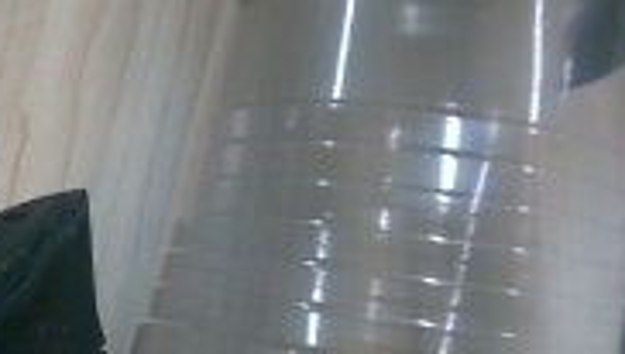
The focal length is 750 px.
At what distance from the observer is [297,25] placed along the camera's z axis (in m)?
0.110

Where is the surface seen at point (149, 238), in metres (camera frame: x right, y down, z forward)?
(-0.042, 0.016, 0.190)

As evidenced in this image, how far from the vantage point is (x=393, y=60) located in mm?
104

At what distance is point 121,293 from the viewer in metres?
0.183

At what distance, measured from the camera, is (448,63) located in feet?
0.342

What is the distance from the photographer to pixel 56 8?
0.231 metres

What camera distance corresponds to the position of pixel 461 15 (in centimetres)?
10.7

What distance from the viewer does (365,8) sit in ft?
0.355

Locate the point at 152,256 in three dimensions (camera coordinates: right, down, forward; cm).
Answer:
(-4.0, 2.0, 18.7)

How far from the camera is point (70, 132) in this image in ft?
0.684

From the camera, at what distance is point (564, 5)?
102mm
